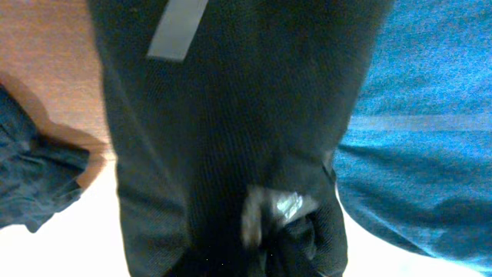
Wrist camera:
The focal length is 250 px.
remaining fingertip advance to the garment @ (41, 165)? No need to be exact. Tell me briefly. Answer: 156 millimeters forward.
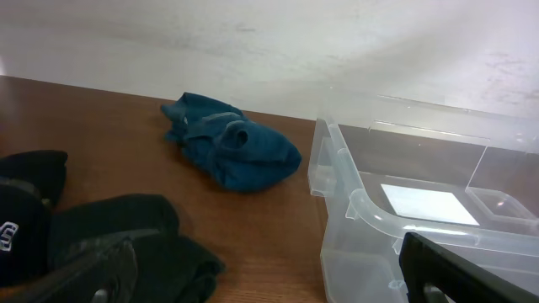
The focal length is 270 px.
remaining fingertip advance to the garment @ (246, 154)? No need to be exact. Tell me briefly. Answer: 250 millimeters forward.
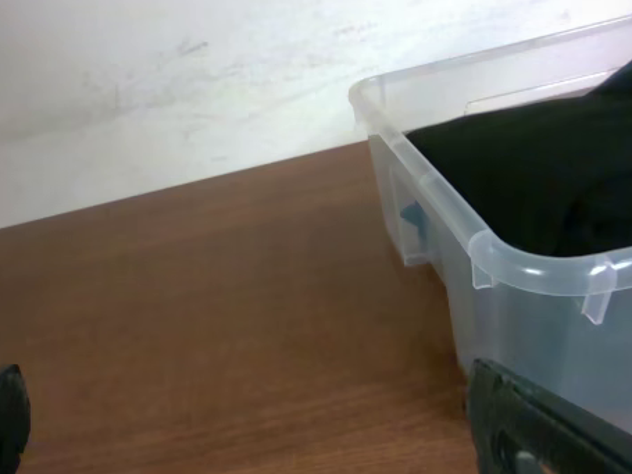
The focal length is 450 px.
remaining fingertip advance to the container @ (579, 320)? No need to be exact. Tell me briefly. Answer: 65 millimeters forward.
